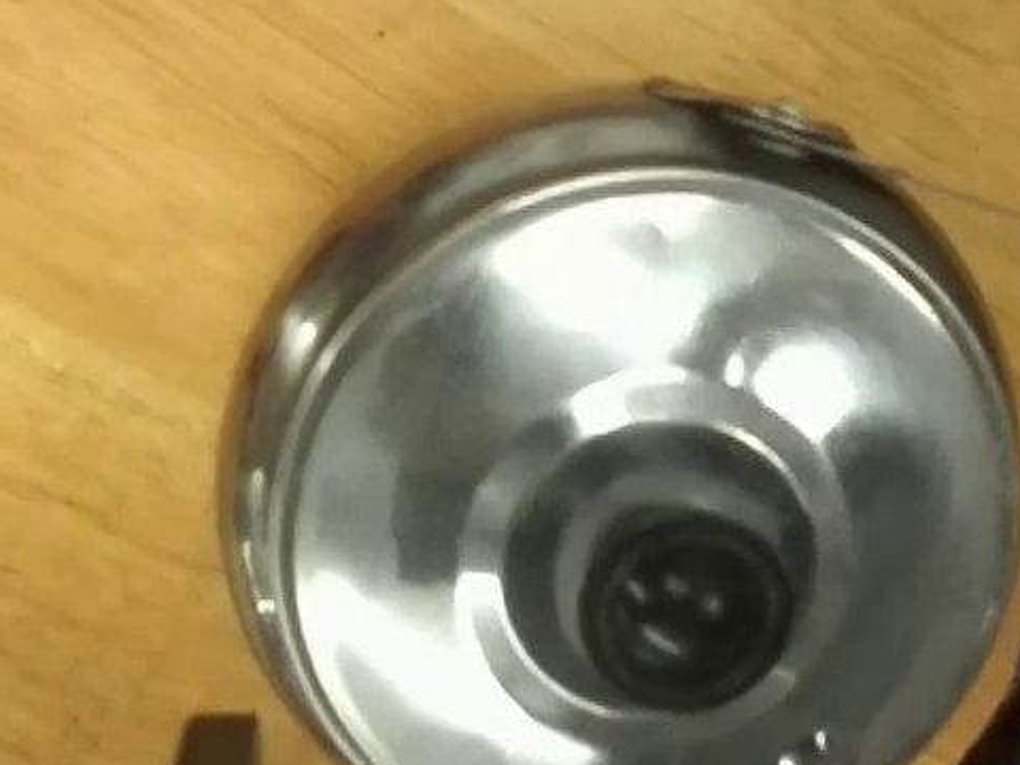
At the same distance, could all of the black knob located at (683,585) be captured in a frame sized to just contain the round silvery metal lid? yes
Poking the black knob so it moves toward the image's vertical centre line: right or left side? right
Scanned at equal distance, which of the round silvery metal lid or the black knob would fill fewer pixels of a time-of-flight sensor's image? the black knob
